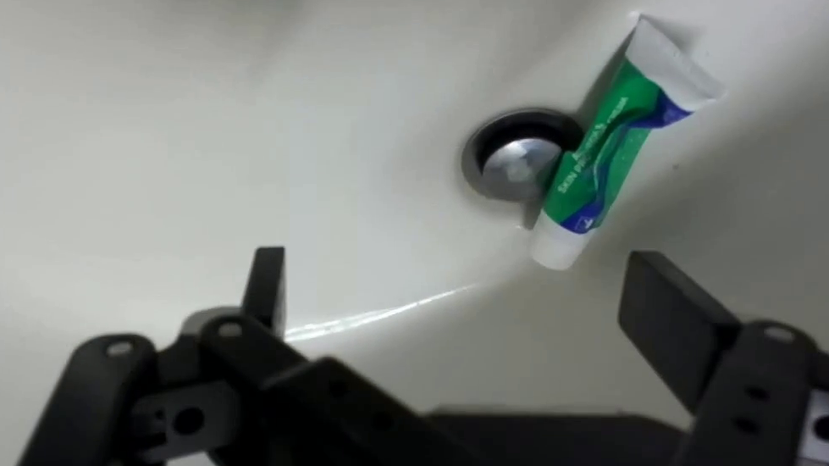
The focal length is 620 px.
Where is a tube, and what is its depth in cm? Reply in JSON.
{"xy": [661, 89], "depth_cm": 22.1}
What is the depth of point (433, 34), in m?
0.22
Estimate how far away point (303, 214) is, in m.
0.29
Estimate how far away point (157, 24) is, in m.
0.22
